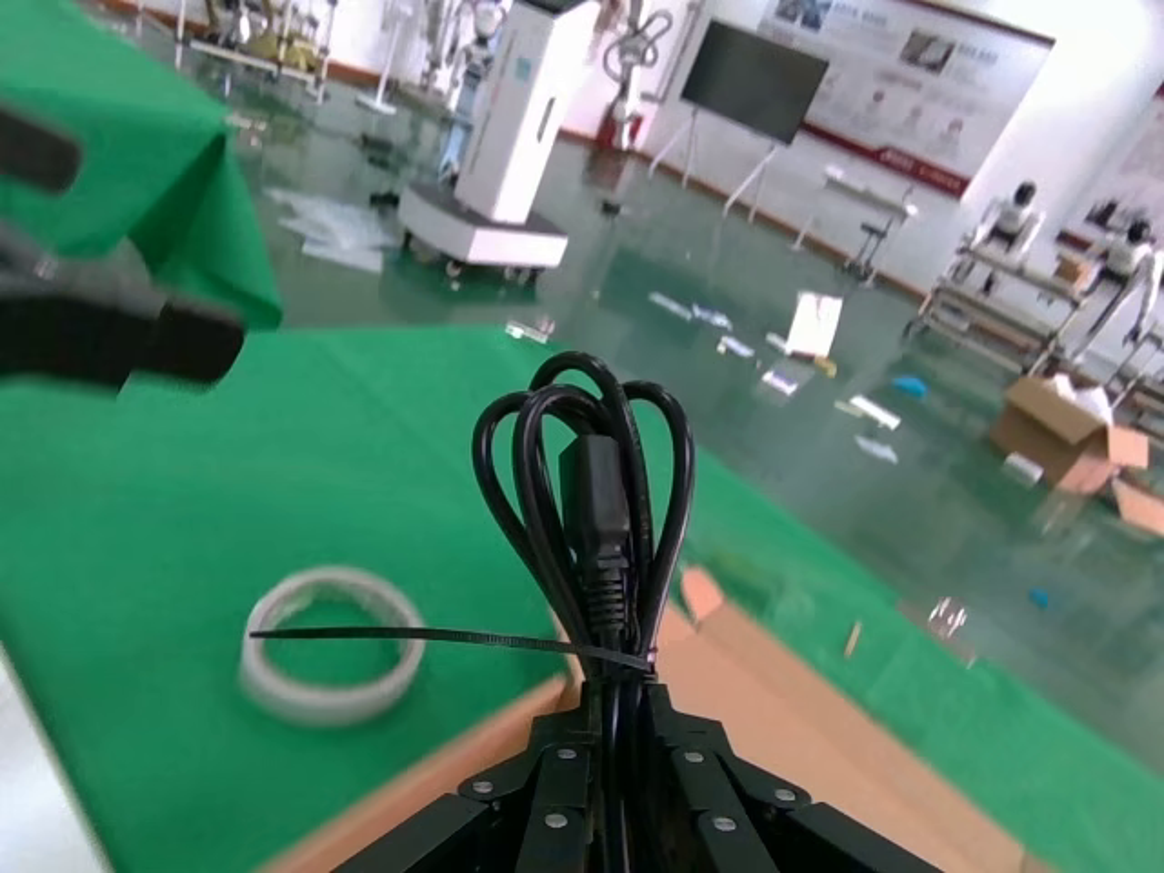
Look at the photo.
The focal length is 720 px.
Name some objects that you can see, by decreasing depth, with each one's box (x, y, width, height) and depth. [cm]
black display screen: [682, 22, 146, 122]; 650.0 cm
white wall poster: [760, 0, 293, 196]; 629.8 cm
brown cardboard box: [1055, 253, 38, 38]; 550.9 cm
blue plastic piece: [891, 376, 37, 22]; 451.1 cm
white paper sheet: [786, 291, 58, 67]; 387.6 cm
white paper sheet: [848, 395, 52, 36]; 376.0 cm
brown cardboard box: [989, 376, 160, 119]; 354.8 cm
white paper sheet: [855, 435, 43, 31]; 333.8 cm
white wheeled machine: [398, 0, 202, 280]; 307.1 cm
white paper sheet: [302, 240, 82, 35]; 295.4 cm
brown cardboard box: [266, 569, 783, 304]; 45.8 cm
white tape roll: [240, 566, 184, 160]; 33.2 cm

